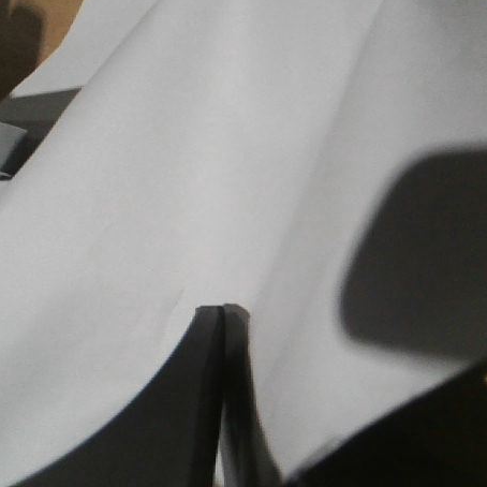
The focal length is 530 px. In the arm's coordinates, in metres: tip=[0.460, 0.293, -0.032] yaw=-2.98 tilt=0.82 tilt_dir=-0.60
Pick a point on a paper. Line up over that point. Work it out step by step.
Paper: pixel (164, 134)
Going straight down, the gripper lands at: (240, 347)
Gap right in the image ≈ -0.041 m
Gap up in the image ≈ 0.061 m
Image right, in the arm's axes = (cos(yaw), sin(yaw)) = (cos(-2.98), sin(-2.98)) = (-0.987, -0.161)
Image up, in the arm's axes = (-sin(yaw), cos(yaw)) = (0.161, -0.987)
Move = gap right × image right + gap up × image up = -0.041 × (-0.987, -0.161) + 0.061 × (0.161, -0.987) = (0.050, -0.054) m
Target = tip + move = (0.460, 0.293) + (0.050, -0.054) = (0.510, 0.239) m
Distance to move = √(0.050² + (-0.054)²) = 0.074 m
Lined up to begin with (within 0.02 m)? 0.074 ≥ 0.02, so no
